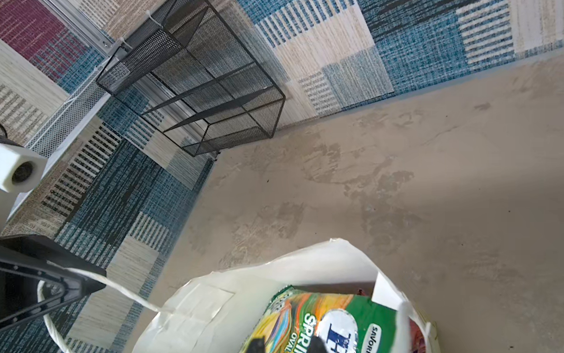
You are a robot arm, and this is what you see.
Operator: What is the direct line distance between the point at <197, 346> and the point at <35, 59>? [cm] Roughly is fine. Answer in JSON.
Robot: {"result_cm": 78}
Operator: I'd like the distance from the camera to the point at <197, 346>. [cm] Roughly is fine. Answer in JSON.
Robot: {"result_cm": 30}
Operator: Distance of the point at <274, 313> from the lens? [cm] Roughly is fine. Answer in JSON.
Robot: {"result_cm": 27}
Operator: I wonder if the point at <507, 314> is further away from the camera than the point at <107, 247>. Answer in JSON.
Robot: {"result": false}
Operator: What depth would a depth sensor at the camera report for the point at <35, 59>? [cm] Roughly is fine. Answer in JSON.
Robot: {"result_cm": 72}
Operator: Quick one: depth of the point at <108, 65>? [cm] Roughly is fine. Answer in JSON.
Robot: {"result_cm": 77}
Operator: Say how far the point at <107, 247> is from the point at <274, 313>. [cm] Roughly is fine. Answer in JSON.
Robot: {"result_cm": 69}
